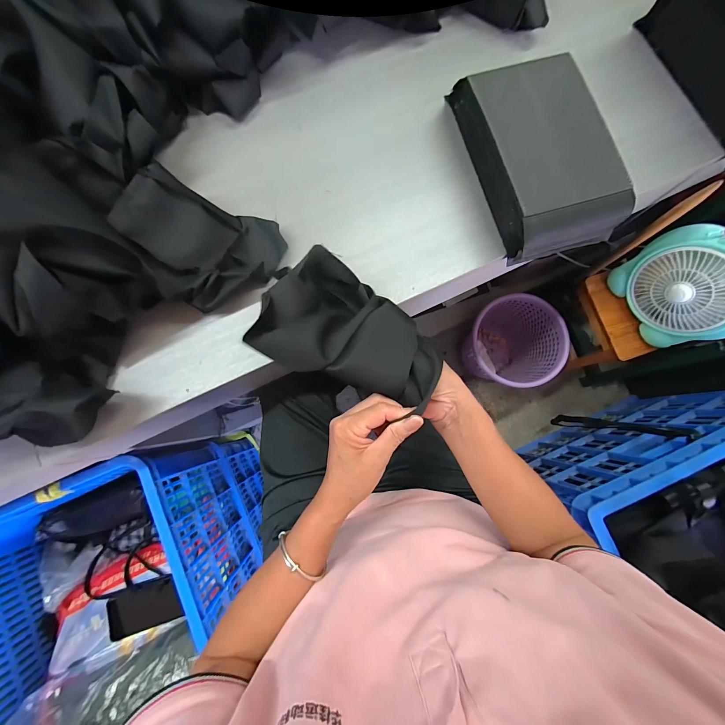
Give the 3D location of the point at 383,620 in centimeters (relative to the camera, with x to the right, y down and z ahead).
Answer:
(1.8, 21.6, 26.1)

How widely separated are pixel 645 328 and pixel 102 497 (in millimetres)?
1300

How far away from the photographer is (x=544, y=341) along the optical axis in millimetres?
974

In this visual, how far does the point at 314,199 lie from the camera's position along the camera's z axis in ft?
1.538

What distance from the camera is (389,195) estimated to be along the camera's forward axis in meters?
0.482

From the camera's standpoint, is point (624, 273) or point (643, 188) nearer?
point (643, 188)

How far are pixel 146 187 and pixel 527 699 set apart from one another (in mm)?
574

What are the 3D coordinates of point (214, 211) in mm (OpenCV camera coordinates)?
(-195, -200, 412)

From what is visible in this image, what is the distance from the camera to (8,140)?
0.310 metres

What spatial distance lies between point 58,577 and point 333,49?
1146 millimetres

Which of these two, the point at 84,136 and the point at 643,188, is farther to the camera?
the point at 643,188

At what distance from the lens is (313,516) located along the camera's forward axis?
31.2cm

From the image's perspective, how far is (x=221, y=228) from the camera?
0.414 m

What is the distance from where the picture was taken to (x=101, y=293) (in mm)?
343

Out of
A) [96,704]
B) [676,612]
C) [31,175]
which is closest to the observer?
[676,612]

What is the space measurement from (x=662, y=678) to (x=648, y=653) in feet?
0.044

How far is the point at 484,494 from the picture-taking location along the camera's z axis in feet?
1.186

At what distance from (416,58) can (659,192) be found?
1.651 ft

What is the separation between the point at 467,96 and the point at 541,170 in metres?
0.148

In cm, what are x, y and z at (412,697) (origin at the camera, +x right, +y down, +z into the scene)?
(3.2, 21.3, 19.9)

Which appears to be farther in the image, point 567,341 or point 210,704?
point 567,341

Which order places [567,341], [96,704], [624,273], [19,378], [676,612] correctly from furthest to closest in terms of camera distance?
[567,341]
[624,273]
[96,704]
[19,378]
[676,612]

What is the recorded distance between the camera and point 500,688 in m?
0.187
